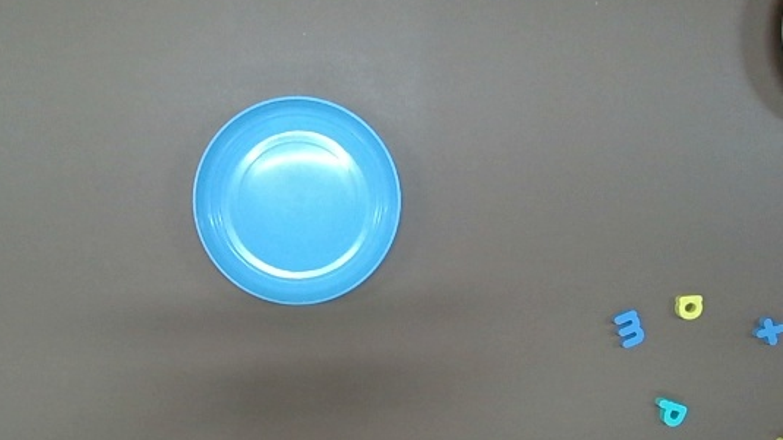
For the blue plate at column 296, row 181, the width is 198 millimeters.
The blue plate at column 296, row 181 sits 554 millimeters from the camera.
